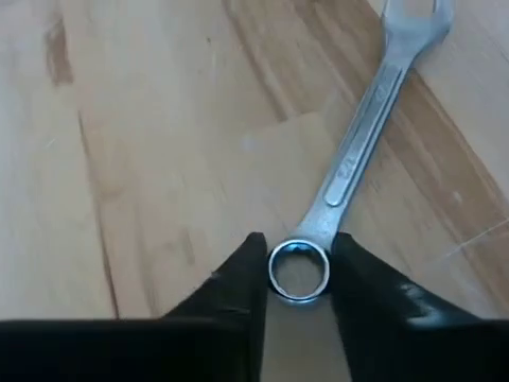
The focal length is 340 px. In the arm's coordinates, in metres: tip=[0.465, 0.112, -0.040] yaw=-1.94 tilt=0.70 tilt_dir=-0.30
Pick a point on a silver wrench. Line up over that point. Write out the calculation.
Silver wrench: at (353, 158)
Where the gripper would land: (300, 250)
Offset right in the image ≈ 0.017 m
Offset up in the image ≈ 0.028 m
Image right, in the arm's axes = (cos(yaw), sin(yaw)) = (cos(-1.94), sin(-1.94)) = (-0.361, -0.933)
Image up, in the arm's axes = (-sin(yaw), cos(yaw)) = (0.933, -0.361)
Move = offset right × image right + offset up × image up = 0.017 × (-0.361, -0.933) + 0.028 × (0.933, -0.361) = (0.020, -0.026) m
Target = tip + move = (0.465, 0.112) + (0.020, -0.026) = (0.485, 0.086) m
Length of the move = √(0.020² + (-0.026)²) = 0.033 m
Lined up before the move (within 0.02 m)? 0.033 ≥ 0.02, so no
